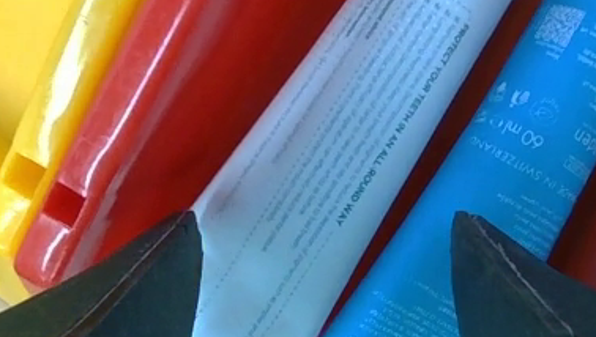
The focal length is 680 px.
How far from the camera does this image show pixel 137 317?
0.336ft

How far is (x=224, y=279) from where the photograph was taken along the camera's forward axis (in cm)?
15.9

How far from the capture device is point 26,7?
20.3 centimetres

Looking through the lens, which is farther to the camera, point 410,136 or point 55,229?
point 410,136

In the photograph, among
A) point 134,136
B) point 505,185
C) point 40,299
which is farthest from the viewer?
point 505,185

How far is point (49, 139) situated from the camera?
0.414 ft

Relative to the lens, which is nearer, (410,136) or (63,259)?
(63,259)

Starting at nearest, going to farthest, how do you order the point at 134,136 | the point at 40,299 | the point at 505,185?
the point at 40,299 < the point at 134,136 < the point at 505,185

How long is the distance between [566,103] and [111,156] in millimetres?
98

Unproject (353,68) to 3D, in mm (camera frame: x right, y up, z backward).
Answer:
(13, 23, -153)

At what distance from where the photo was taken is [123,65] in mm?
123

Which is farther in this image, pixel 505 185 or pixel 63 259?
pixel 505 185

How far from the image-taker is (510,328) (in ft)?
0.324

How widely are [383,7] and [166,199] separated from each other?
6.8cm

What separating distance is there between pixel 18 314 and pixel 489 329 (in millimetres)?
71

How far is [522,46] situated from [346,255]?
0.214 ft

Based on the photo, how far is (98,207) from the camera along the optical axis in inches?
5.06

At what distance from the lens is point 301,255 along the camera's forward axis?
0.508 feet

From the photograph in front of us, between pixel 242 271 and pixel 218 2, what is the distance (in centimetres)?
6.4

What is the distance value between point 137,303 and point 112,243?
0.152 ft

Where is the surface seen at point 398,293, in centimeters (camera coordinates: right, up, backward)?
(2.3, -2.9, -15.8)

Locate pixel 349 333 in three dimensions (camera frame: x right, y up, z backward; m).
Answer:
(0.012, -0.039, -0.161)

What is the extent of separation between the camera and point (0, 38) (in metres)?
0.206
